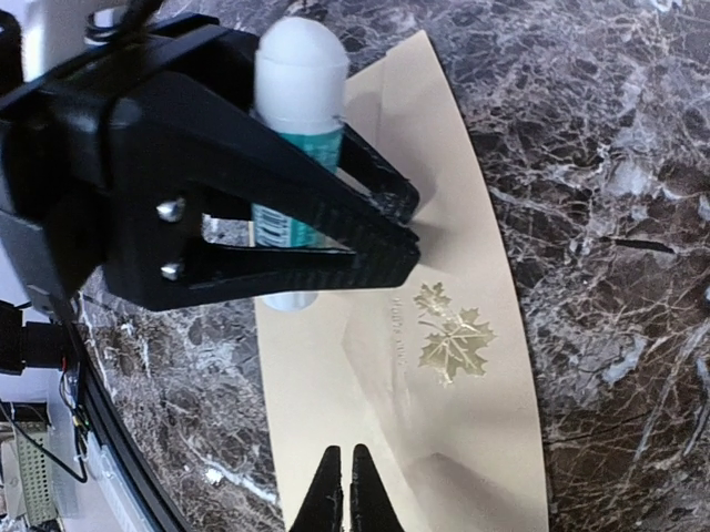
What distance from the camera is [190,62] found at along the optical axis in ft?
0.28

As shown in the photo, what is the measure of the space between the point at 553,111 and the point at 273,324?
0.436 feet

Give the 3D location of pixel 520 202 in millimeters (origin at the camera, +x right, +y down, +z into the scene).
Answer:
(52, -19, 103)

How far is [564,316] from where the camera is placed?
92mm

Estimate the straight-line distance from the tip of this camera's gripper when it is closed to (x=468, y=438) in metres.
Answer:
0.04

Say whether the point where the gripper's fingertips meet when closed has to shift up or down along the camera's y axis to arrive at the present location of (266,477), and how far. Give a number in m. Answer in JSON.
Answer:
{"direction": "down", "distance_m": 0.045}

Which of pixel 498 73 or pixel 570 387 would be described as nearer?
pixel 570 387

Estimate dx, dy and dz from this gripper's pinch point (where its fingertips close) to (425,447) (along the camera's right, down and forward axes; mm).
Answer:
(25, 5, 16)

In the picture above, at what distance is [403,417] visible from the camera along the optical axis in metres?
0.12

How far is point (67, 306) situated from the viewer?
0.263 ft

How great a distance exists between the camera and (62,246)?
6.9 cm

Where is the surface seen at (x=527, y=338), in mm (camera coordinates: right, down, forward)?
(51, 20, 98)

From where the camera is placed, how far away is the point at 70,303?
0.08 meters

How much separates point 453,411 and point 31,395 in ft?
2.68

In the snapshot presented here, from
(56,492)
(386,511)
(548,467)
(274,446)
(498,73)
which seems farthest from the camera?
(56,492)

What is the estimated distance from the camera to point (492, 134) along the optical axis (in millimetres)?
111

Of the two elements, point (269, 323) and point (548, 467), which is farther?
point (269, 323)

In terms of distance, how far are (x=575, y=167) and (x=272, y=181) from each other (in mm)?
84

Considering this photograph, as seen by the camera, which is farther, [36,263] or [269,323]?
[269,323]

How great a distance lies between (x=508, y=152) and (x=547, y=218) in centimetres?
2.5

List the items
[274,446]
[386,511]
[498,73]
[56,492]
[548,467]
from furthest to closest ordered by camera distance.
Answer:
[56,492] > [274,446] > [498,73] > [548,467] > [386,511]

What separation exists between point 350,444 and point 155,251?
0.09 metres

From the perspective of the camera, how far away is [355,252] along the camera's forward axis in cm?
9.5

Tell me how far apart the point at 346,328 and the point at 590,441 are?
89 millimetres

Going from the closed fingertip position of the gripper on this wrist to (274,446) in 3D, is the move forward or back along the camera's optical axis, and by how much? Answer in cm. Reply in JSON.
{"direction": "forward", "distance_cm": 5.8}

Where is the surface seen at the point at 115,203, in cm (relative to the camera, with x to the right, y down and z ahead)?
(-5.1, -1.4, 7.4)

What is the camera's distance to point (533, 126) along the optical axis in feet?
0.34
